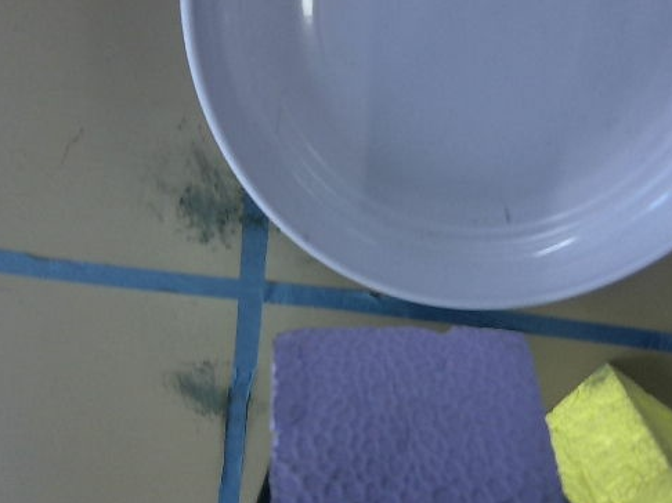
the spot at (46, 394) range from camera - 0.293 m
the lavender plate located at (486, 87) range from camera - 0.224 m
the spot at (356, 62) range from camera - 0.220 m
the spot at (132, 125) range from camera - 0.235 m
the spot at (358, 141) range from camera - 0.232 m
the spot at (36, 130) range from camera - 0.236 m
